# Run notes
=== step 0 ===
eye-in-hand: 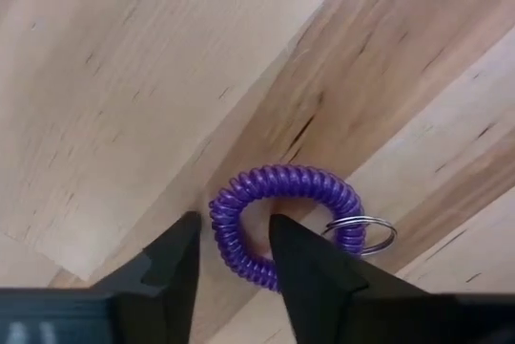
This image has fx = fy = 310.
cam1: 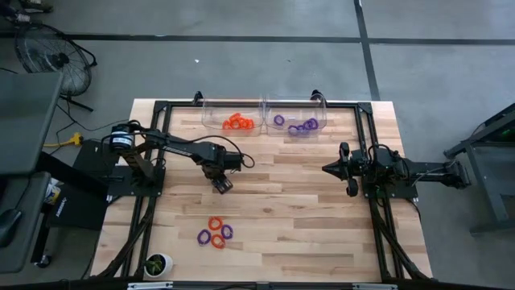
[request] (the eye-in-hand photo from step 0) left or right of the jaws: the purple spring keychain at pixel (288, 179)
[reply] Right.
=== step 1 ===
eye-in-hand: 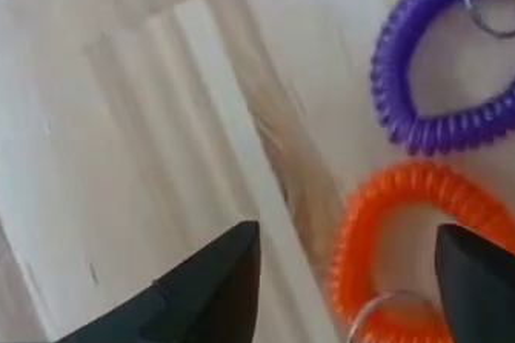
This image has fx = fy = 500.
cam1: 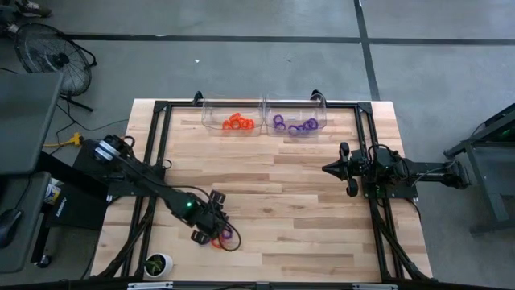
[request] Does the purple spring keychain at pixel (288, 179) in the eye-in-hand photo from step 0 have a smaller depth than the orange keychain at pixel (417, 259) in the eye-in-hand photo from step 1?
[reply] Yes.
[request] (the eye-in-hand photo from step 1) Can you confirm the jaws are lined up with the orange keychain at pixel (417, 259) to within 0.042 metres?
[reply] Yes.
